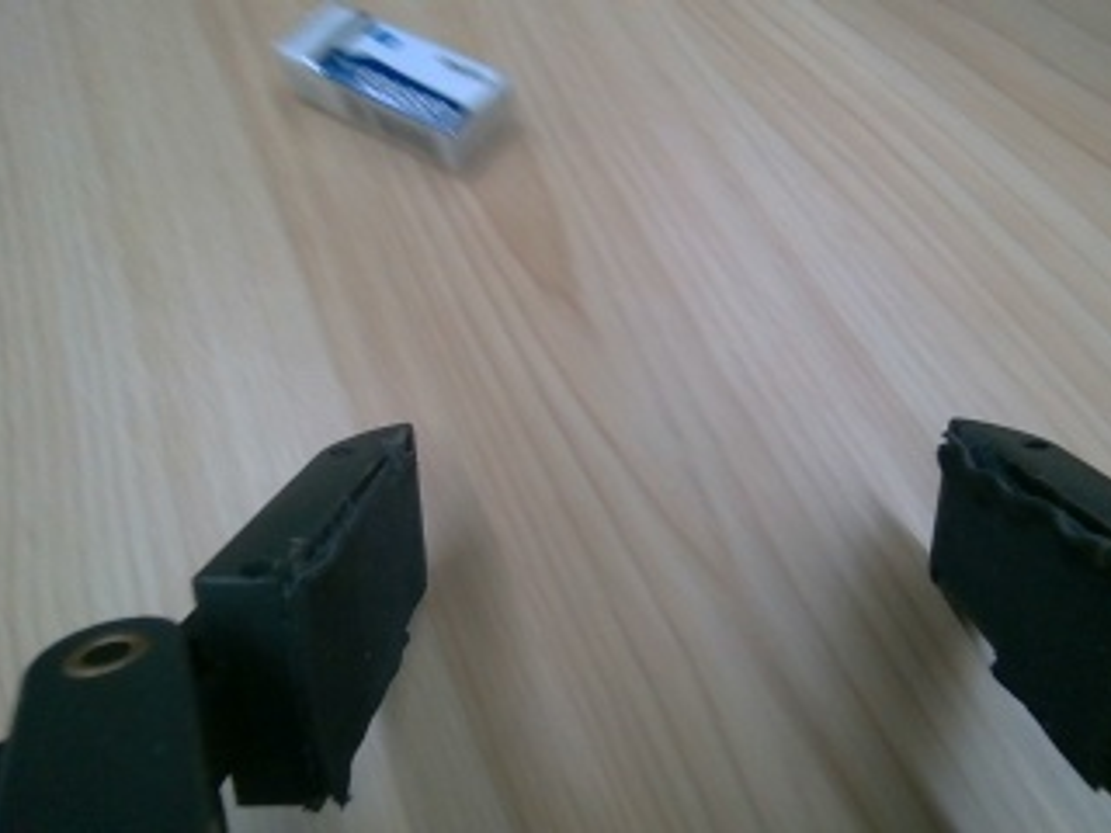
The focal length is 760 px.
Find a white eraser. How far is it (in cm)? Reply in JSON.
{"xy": [380, 78], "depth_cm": 14.0}
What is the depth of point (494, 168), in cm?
13.8
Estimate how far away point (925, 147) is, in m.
0.141
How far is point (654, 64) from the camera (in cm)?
15.2
